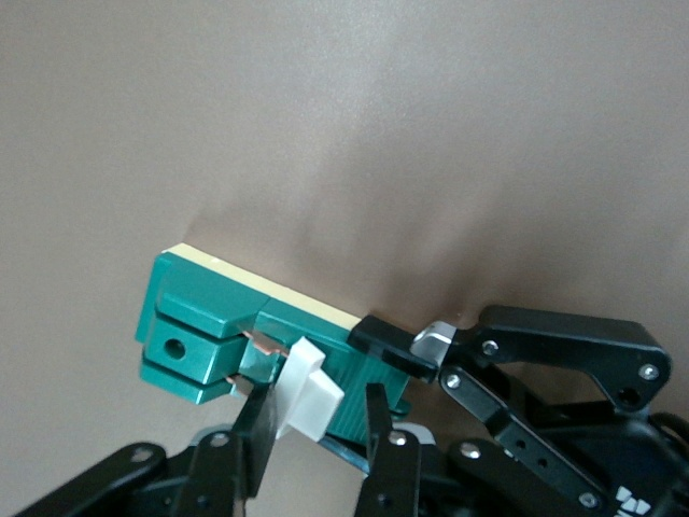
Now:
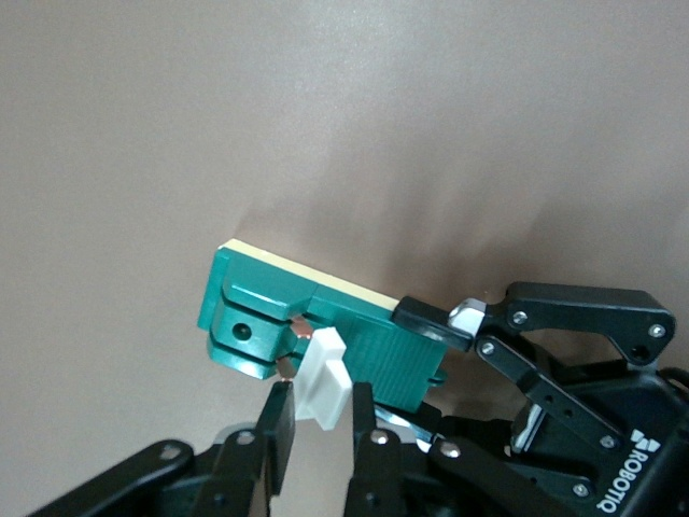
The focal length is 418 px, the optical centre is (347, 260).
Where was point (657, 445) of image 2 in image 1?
[646, 507]
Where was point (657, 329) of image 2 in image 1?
[649, 369]
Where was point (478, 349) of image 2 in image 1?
[442, 381]
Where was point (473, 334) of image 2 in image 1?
[438, 363]
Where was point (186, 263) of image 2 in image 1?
[132, 267]
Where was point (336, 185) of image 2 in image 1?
[296, 188]
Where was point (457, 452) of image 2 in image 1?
on the gripper
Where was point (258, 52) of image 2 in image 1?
[214, 37]
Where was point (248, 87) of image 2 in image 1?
[202, 76]
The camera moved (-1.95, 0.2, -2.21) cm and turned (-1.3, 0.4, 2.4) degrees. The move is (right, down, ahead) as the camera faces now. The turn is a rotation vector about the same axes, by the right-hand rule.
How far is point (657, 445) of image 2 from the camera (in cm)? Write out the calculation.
Same point in image 1: (646, 507)
Lens distortion: small
Without the rotation = (646, 507) rotated by (1.3, -0.4, -2.4) degrees = (648, 481)
Shift in y = 481 - 445 = 36 px
Pixels from centre = 481 - 260 = 221 px
Depth = (focal length * move down - pixels from centre * move ahead) / shift = (418 * 0.2 - 221 * (-2.21)) / 36 = (83.6 - (-488.41)) / 36 = 572.01 / 36 = 15.9 cm
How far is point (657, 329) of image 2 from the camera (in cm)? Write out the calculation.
Same point in image 1: (649, 369)
Lens distortion: small
Without the rotation = (649, 369) rotated by (1.3, -0.4, -2.4) degrees = (647, 346)
Shift in y = 346 - 329 = 17 px
Pixels from centre = 346 - 260 = 86 px
Depth = (focal length * move down - pixels from centre * move ahead) / shift = (418 * 0.2 - 86 * (-2.21)) / 17 = (83.6 - (-190.06)) / 17 = 273.66 / 17 = 16.1 cm
